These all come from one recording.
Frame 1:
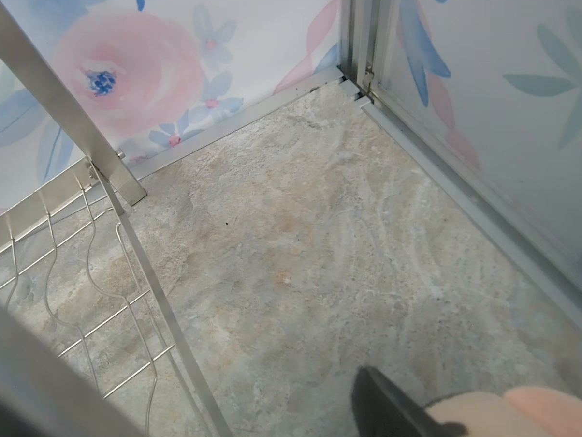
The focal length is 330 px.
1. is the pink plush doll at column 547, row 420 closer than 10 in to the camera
Yep
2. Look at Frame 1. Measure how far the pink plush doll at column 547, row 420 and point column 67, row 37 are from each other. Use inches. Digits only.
13.9
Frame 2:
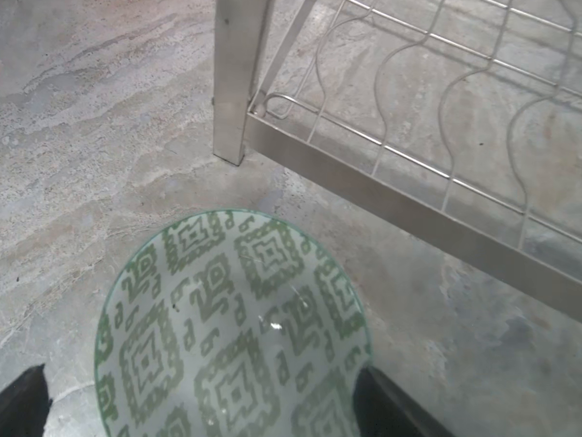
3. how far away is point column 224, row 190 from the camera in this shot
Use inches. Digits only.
8.4
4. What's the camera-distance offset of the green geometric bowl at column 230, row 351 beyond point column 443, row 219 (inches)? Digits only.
1.0
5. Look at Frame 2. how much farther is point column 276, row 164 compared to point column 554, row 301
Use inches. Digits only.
1.5
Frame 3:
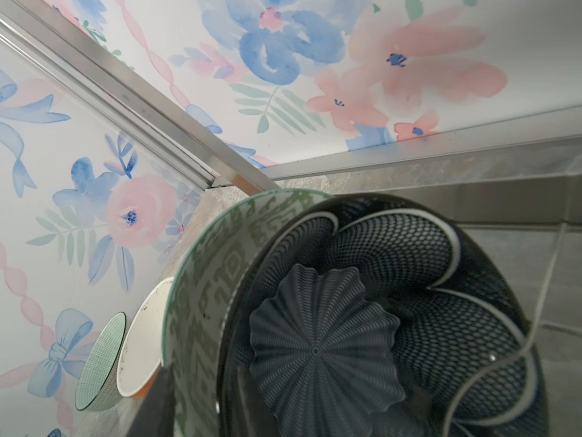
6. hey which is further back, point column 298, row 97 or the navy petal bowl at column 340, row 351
point column 298, row 97
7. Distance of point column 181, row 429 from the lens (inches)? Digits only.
2.7
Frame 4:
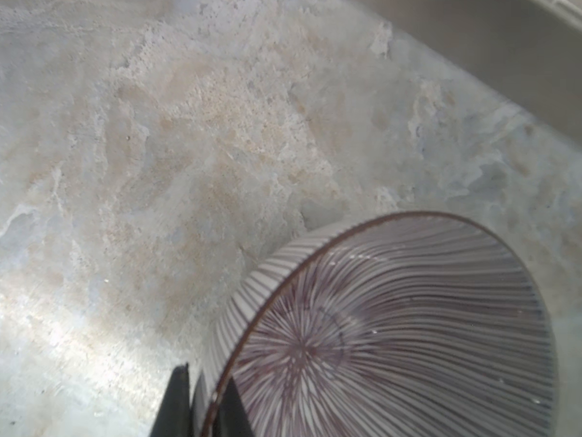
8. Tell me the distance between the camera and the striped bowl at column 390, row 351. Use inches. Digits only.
5.0
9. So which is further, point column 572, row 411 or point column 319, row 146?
point column 572, row 411
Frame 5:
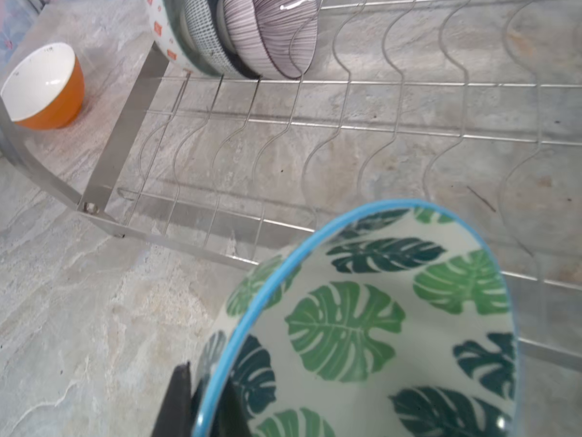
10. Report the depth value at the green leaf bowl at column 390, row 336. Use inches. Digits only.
5.5
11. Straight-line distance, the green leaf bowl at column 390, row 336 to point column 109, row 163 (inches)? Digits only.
9.6
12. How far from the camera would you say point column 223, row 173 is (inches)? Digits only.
12.2
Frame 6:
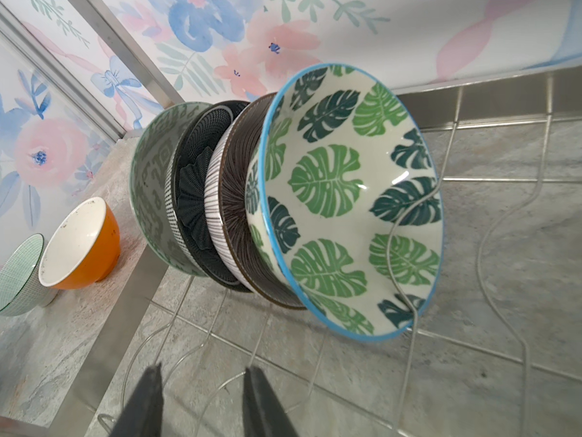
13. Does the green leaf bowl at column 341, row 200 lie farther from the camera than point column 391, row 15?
Nope
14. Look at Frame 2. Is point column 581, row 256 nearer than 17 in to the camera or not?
Yep
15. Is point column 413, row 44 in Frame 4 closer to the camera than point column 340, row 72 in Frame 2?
Yep
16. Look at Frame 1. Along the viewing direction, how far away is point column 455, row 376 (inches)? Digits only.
8.8
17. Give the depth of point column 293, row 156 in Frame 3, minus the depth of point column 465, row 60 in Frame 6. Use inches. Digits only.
4.9
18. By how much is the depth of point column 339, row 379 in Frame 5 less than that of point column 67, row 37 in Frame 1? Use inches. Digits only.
3.6
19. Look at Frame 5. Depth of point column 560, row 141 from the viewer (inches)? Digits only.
11.3
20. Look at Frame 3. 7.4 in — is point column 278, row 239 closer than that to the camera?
Yep
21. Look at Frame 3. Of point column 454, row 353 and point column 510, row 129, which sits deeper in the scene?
point column 510, row 129
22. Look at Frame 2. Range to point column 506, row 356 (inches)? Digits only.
9.0
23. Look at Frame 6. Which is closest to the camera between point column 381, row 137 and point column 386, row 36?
point column 381, row 137
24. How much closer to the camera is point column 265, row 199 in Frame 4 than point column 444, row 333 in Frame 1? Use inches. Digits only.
3.4
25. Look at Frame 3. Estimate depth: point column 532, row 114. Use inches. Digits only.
10.2
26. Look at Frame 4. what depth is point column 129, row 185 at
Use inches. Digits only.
5.1
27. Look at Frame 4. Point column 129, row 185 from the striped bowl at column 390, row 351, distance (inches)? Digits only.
4.6
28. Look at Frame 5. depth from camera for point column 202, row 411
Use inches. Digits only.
2.6
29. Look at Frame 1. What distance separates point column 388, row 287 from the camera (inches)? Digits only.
9.8
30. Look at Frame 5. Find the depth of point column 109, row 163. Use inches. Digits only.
10.2
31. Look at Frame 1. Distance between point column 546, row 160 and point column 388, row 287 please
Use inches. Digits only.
5.4
